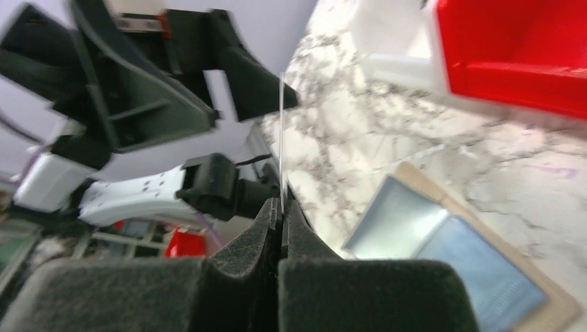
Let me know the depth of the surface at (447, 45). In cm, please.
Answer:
That's 20.0 cm.
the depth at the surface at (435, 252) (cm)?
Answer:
Roughly 22.0 cm from the viewpoint.
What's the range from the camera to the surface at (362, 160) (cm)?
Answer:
About 34.2 cm from the camera.
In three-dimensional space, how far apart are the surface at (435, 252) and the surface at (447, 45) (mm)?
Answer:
Approximately 146 mm.
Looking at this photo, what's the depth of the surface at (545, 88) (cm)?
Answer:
It's about 15.8 cm away.
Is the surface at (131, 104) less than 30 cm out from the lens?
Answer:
yep
